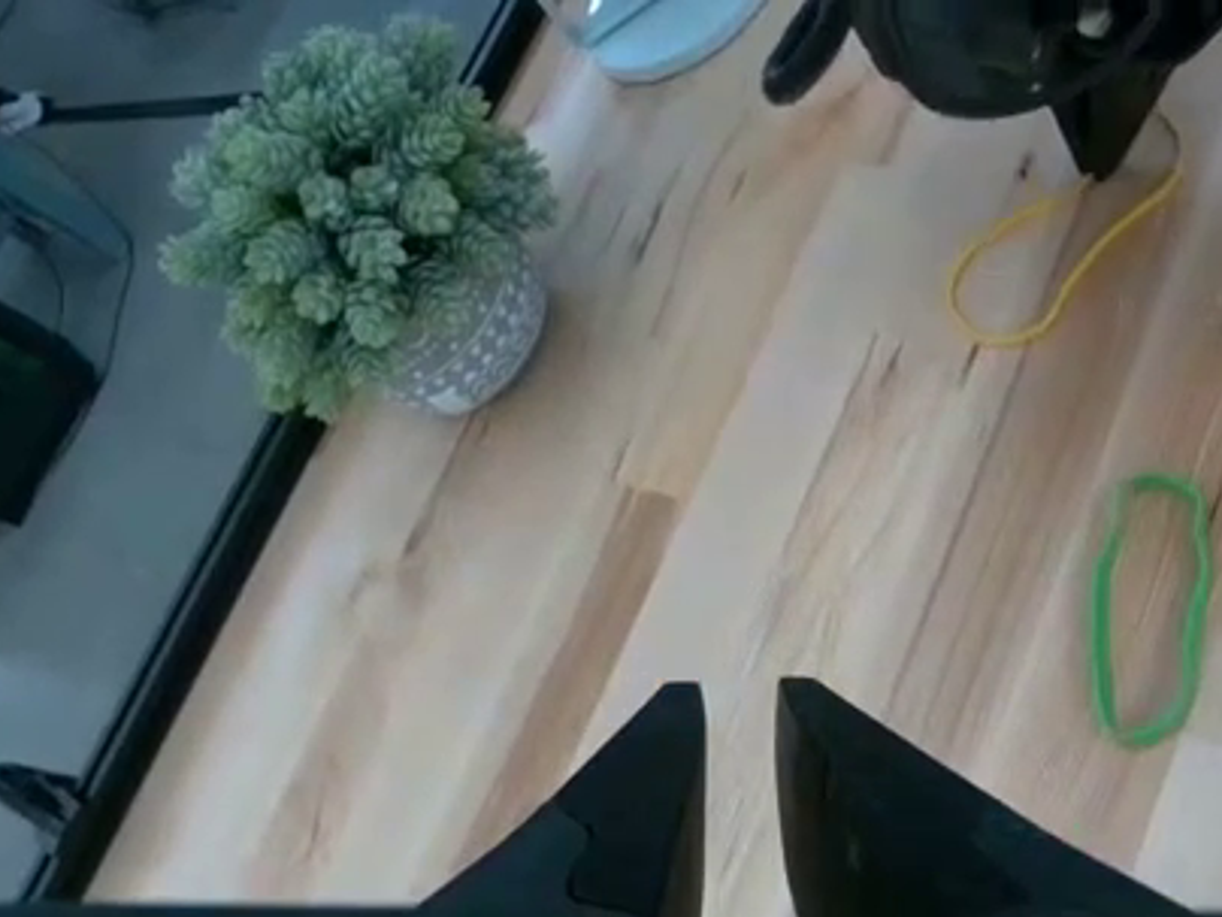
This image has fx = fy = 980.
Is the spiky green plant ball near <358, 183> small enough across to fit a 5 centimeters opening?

no

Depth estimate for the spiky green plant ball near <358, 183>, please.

34 centimeters

